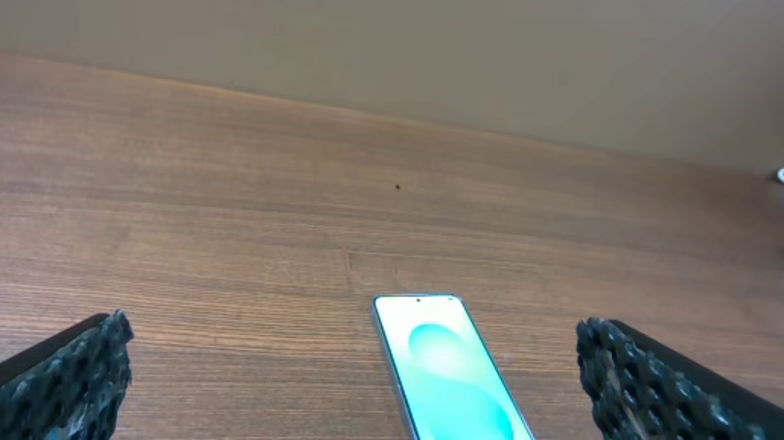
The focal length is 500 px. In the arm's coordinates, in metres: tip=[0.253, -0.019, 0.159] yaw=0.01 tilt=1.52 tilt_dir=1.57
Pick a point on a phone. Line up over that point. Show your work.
Phone: pixel (446, 372)
Going straight down, the gripper lands: below the picture
Offset right in the picture ≈ 0.090 m
Offset up in the picture ≈ 0.135 m
Picture right, in the arm's axes = (cos(yaw), sin(yaw)) = (cos(0.01), sin(0.01)) = (1.000, 0.010)
Picture up, in the arm's axes = (-sin(yaw), cos(yaw)) = (-0.010, 1.000)
Move = offset right · picture right + offset up · picture up = 0.090 · (1.000, 0.010) + 0.135 · (-0.010, 1.000) = (0.089, 0.136) m
New position = tip + move = (0.253, -0.019) + (0.089, 0.136) = (0.342, 0.117) m
Distance to move = √(0.089² + 0.136²) = 0.163 m
Lined up already (within 0.02 m)? 0.163 ≥ 0.02, so no
